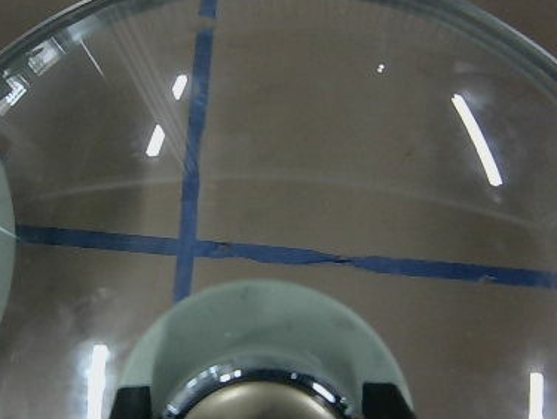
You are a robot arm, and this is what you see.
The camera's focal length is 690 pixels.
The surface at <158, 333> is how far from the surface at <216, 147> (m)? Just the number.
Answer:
0.23
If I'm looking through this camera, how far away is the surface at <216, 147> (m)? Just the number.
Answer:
0.38
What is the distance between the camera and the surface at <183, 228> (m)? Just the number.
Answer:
0.40
